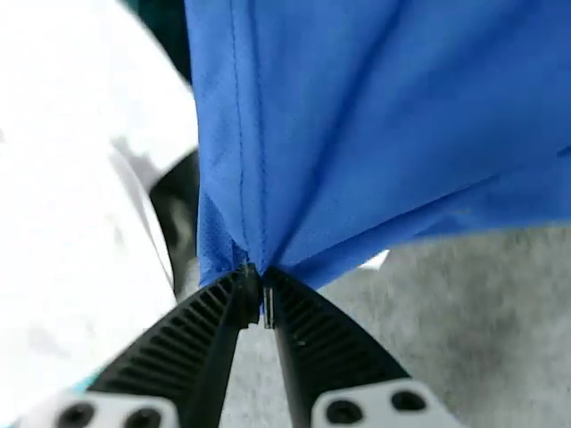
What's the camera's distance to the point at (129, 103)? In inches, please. 6.3
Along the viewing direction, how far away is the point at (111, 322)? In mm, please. 211
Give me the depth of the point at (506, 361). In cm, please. 23.7
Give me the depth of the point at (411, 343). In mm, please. 231
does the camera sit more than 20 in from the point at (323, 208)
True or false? False.
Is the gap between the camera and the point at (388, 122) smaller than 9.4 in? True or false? True.
